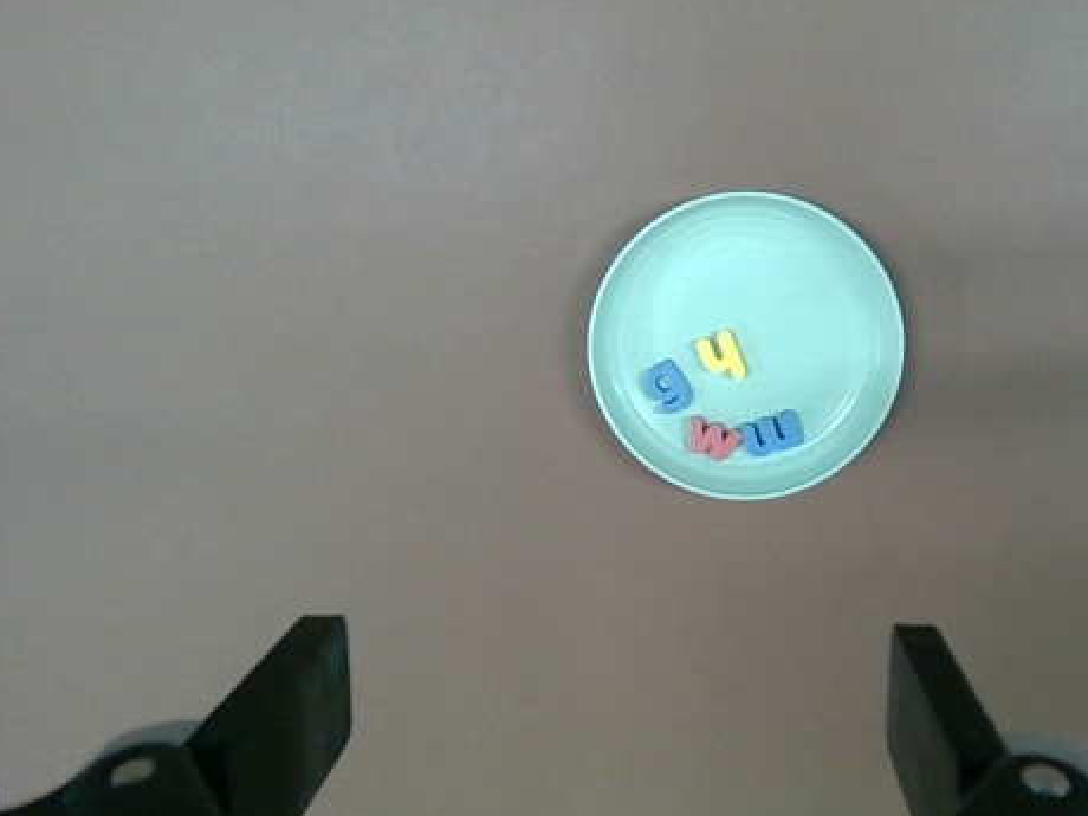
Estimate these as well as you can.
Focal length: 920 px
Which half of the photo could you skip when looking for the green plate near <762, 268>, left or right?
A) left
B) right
A) left
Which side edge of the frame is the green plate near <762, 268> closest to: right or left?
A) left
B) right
B) right
